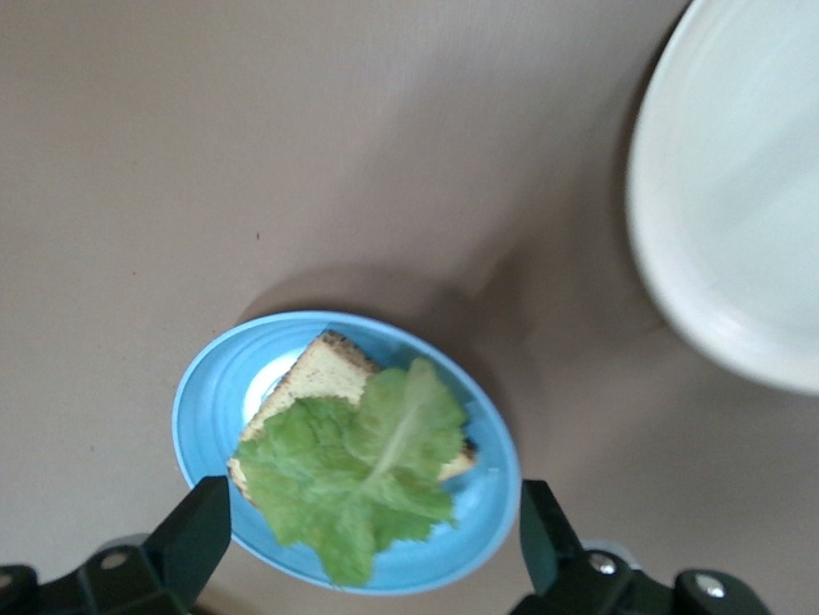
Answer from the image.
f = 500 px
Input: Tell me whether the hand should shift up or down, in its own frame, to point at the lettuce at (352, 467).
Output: down
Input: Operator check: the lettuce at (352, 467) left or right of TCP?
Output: left
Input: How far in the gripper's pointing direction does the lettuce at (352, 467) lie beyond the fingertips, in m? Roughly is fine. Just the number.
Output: 0.09
